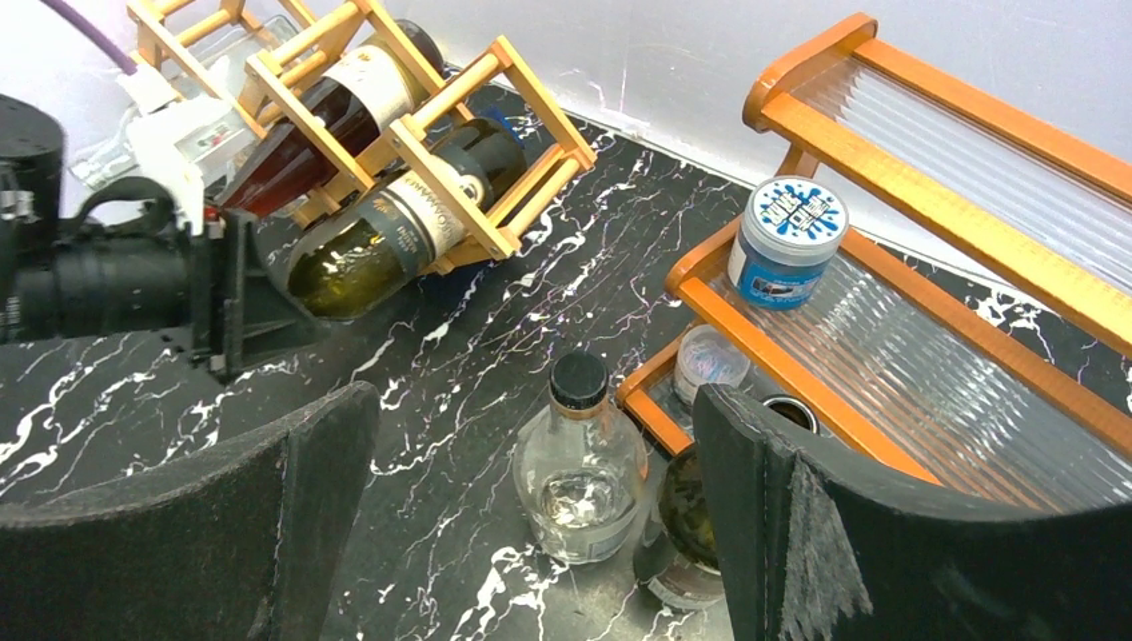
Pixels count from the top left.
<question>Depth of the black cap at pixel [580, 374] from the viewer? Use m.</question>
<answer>I'd estimate 0.277 meters.</answer>
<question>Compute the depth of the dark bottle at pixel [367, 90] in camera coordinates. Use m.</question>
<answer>0.525 meters or so.</answer>
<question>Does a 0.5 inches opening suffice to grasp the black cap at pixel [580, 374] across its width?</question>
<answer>No.</answer>
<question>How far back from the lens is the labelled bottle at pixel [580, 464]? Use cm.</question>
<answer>33.0 centimeters, roughly.</answer>
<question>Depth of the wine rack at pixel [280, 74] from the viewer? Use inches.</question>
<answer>Roughly 18.2 inches.</answer>
